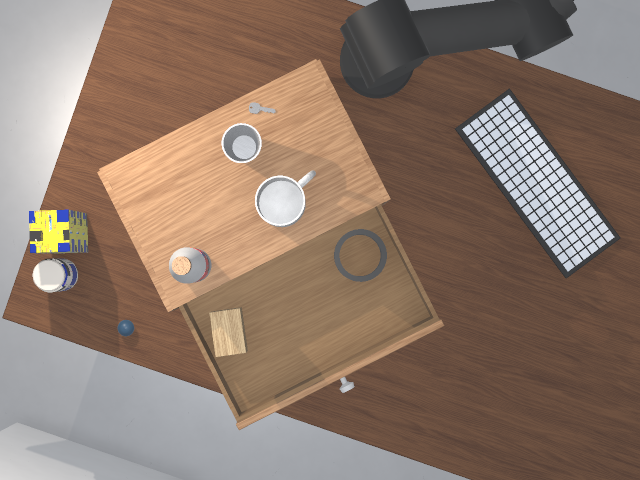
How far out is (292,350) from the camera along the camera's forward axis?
8.187 ft

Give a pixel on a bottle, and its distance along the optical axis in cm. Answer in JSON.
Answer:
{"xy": [189, 265], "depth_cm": 216.4}

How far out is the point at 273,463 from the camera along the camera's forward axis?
3.213 metres

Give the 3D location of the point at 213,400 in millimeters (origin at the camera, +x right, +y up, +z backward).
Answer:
(-252, -379, -3215)

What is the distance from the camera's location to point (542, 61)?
3.228 metres

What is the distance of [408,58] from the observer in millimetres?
2317

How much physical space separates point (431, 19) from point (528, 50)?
8.24 inches

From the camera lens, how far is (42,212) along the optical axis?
7.949 feet

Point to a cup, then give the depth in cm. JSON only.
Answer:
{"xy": [241, 143], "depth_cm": 239.5}

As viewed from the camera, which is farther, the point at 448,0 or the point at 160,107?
the point at 448,0

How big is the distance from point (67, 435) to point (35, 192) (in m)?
0.580

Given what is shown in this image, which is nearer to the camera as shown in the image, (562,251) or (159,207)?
(159,207)

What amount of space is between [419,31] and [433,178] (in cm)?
36.5

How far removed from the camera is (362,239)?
98.37 inches

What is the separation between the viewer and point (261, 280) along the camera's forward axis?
98.32 inches

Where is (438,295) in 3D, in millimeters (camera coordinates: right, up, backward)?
(228, -107, -2616)

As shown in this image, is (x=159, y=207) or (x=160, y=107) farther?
(x=160, y=107)

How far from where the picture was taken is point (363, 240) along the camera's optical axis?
2499mm

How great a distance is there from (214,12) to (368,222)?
51.6cm
